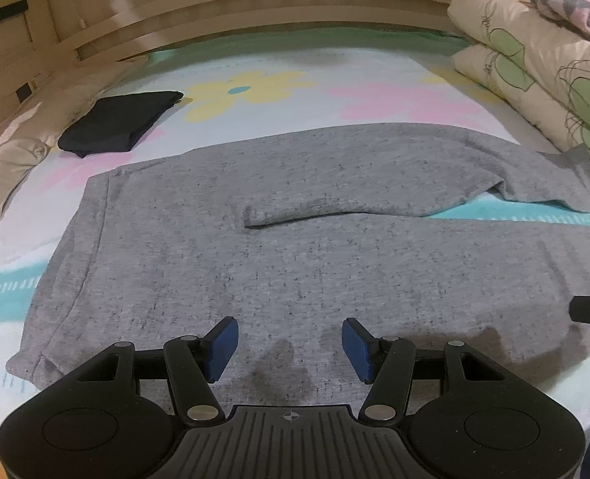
### The spot at 222,115 is how far from the camera, in centimeters? Reply in plain English.
It's about 52.7 centimetres away.

### Estimate depth: the spot at 386,50. Give it in centimeters. Reply in plain English.
Depth: 78.9 centimetres.

### Checking: how far is the spot at 151,409 from my camera right now, in centimeters? Reply in plain English.
I'd say 5.6 centimetres.

### What's the camera's distance to the spot at 366,43, in centimeters? Reply in plain English.
It's roughly 84.3 centimetres from the lens.

